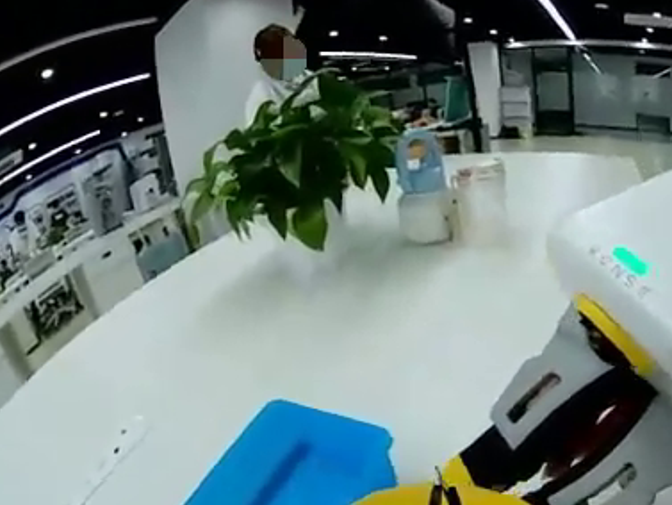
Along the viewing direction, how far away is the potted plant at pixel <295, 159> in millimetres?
527 millimetres
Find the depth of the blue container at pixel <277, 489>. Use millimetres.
272 millimetres
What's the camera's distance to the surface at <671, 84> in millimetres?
3427 millimetres
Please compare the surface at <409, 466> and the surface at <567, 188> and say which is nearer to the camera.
The surface at <409, 466>
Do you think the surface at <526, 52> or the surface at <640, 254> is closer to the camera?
The surface at <640, 254>
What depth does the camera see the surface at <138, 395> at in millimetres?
473 millimetres
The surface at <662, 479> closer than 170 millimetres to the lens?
Yes
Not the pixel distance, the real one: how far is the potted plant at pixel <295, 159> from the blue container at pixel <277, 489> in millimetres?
414 millimetres
